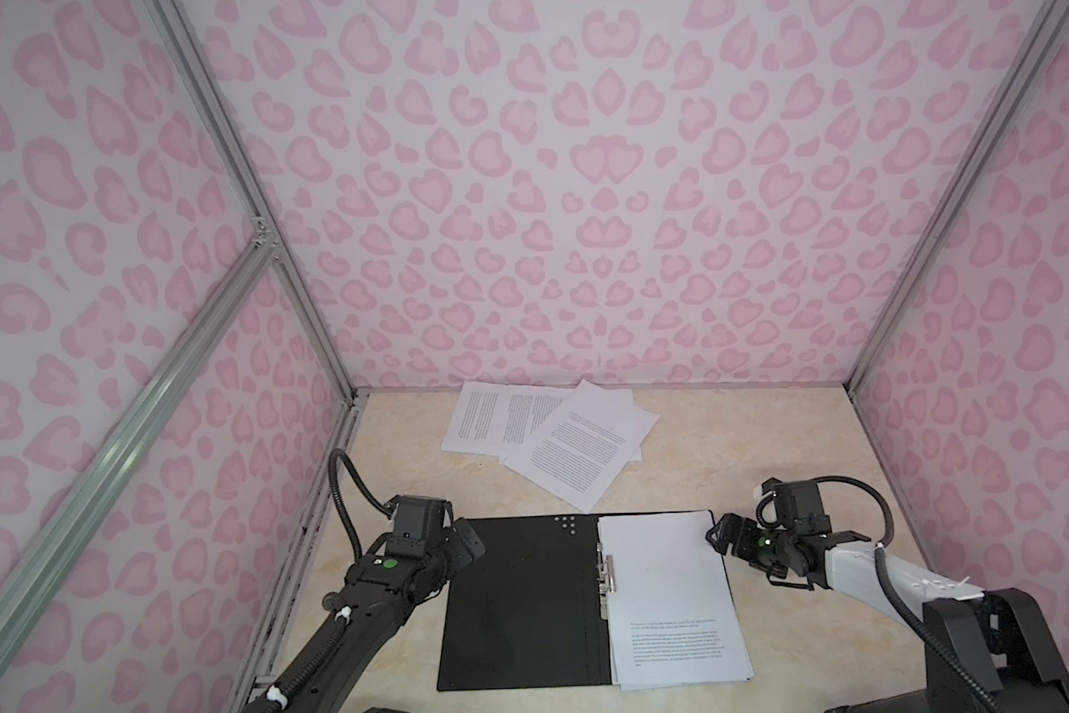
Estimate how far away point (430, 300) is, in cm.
109.1
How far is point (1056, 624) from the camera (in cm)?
76.5
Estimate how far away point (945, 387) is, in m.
0.982
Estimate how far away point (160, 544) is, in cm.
73.2
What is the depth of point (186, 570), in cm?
77.6
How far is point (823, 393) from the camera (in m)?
1.230
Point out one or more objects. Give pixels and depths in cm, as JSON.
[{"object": "aluminium frame diagonal bar", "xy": [260, 250], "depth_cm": 90.6}]
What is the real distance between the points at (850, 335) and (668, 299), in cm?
41.9
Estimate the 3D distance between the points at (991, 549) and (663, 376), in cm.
69.3
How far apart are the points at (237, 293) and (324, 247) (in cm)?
21.9
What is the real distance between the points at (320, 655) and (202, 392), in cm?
55.0
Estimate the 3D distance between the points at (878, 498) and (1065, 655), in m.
0.340
